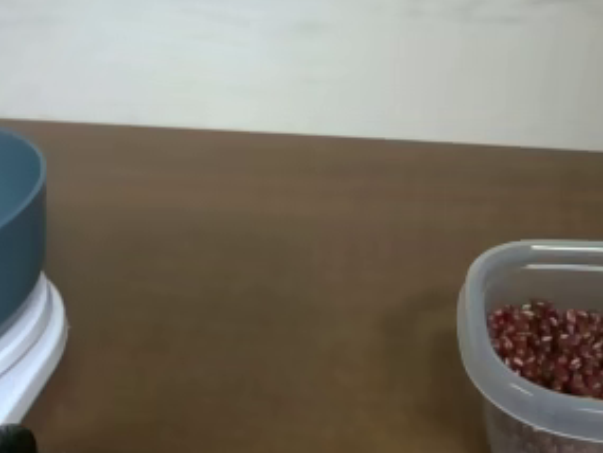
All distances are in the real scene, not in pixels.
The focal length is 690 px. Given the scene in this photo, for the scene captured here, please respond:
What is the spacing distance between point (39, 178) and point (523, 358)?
230 mm

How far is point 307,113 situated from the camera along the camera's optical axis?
626mm

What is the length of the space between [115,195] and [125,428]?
0.795ft

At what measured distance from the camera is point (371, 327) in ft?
1.288

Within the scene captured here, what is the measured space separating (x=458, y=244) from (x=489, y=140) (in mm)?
180

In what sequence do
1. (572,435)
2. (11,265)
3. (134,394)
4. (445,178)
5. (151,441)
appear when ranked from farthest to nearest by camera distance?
1. (445,178)
2. (134,394)
3. (151,441)
4. (11,265)
5. (572,435)

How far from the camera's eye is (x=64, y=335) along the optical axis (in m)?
0.370

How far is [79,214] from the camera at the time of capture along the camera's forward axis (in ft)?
1.690

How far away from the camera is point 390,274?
0.440 metres

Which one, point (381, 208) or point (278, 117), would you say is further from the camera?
point (278, 117)

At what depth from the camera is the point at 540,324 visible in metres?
0.312

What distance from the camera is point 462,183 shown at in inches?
21.49

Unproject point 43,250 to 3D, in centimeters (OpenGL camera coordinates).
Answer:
(-11.9, -1.1, -33.7)

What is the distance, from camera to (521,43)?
56.2 centimetres

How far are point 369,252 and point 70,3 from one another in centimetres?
35.4

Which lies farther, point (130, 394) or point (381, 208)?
point (381, 208)

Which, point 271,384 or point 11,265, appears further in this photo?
point 271,384

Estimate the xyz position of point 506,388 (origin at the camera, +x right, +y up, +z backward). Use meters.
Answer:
(0.076, -0.059, -0.246)

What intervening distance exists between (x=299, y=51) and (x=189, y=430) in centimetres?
36.7

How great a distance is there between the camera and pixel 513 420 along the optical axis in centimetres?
25.4

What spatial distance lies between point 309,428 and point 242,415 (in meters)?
0.034

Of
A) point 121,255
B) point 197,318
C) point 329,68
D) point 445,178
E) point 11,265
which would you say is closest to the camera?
point 11,265

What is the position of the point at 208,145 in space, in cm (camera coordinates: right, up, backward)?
(-8.0, 7.2, -61.8)
